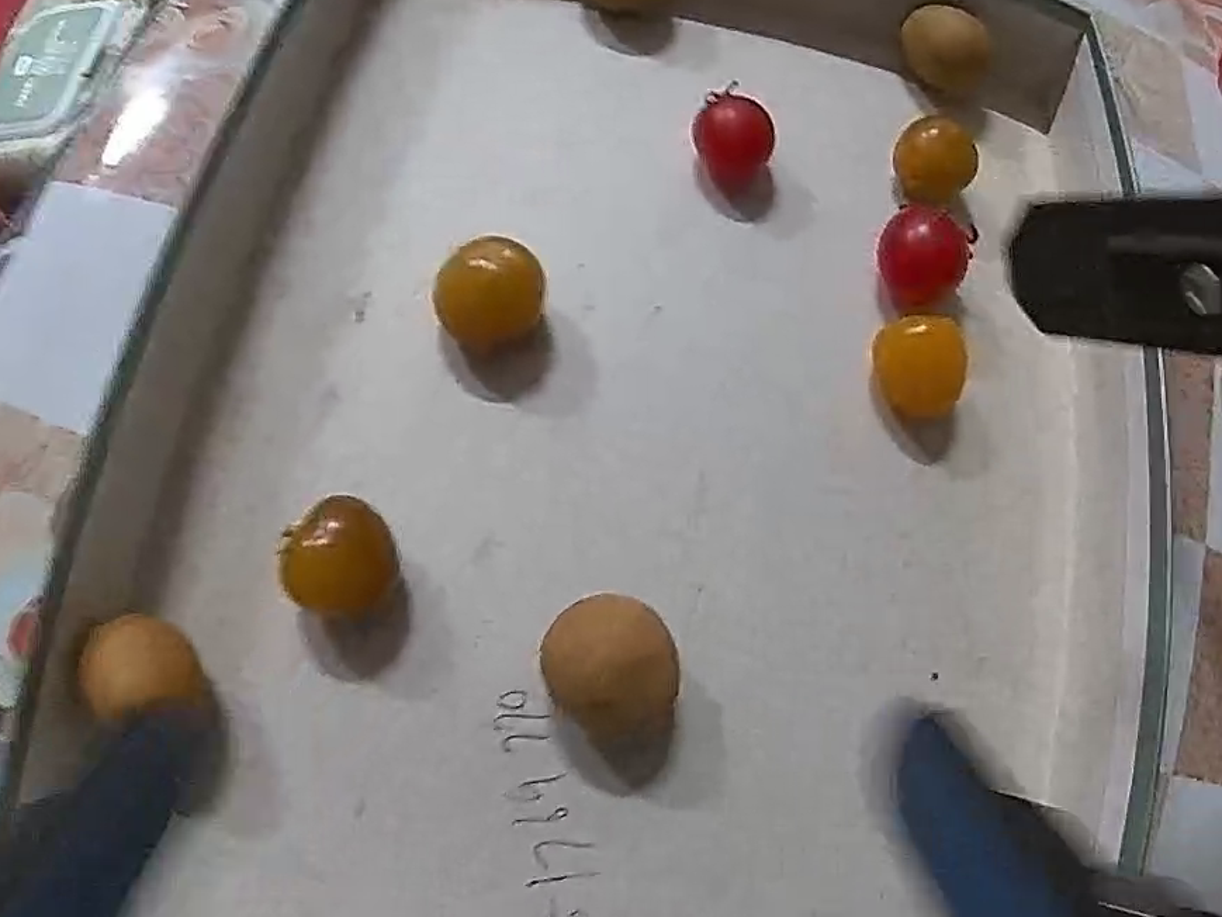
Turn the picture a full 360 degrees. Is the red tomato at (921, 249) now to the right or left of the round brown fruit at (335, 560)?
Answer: right
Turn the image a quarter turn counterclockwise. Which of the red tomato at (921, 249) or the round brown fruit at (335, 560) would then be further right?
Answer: the round brown fruit
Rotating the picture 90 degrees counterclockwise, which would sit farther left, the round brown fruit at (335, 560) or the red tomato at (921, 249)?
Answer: the red tomato
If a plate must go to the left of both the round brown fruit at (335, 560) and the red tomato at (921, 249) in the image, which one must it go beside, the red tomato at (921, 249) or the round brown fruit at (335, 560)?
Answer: the round brown fruit
